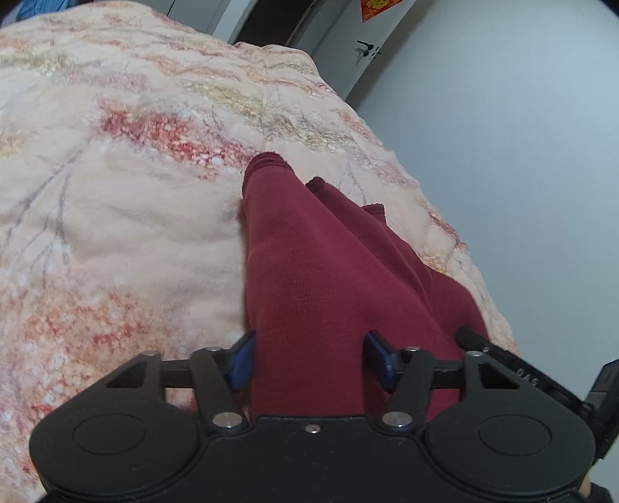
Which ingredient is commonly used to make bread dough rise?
Yeast
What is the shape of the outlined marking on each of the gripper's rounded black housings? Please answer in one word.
Oval
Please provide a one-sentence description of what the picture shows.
A black robotic gripper is positioned at a dark red garment lying on a bed covered with a floral-patterned blanket, beside a pale wall.
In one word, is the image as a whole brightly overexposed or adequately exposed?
Adequately
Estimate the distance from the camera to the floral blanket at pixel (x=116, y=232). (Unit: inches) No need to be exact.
6 in.
